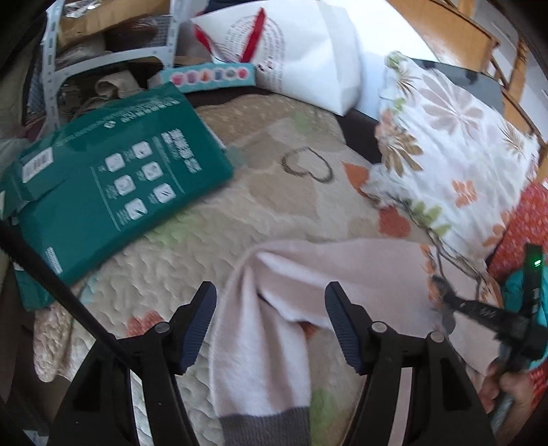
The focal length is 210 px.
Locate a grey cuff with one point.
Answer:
(265,425)

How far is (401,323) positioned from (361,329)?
0.761 ft

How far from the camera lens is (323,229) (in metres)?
0.29

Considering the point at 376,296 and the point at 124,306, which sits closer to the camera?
the point at 124,306

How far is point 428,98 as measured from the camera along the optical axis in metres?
0.29

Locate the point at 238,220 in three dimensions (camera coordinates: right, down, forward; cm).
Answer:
(-4.1, -1.2, 25.8)

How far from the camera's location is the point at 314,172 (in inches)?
14.54

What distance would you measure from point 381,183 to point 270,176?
0.22 m

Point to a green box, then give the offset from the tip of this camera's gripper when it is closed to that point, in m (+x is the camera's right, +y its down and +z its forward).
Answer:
(113, 185), offset (-0.172, -0.083, 0.048)

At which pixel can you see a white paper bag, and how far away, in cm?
(301, 51), 33.6 cm

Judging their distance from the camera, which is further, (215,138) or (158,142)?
(215,138)

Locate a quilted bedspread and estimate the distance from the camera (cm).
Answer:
(274,192), 30.8 cm

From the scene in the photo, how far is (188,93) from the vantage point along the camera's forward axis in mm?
311

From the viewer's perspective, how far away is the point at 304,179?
1.142 feet

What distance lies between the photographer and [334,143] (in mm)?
483

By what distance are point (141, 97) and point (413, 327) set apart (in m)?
0.52

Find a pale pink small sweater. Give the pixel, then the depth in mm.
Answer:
(342, 271), 254 mm

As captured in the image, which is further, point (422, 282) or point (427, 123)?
point (427, 123)

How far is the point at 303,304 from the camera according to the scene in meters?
0.21

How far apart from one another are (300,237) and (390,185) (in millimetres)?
240

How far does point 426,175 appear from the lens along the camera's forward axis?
332mm

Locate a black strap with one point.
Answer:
[68, 295]

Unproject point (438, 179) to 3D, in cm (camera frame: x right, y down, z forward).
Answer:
(34.3, -10.2, 32.0)
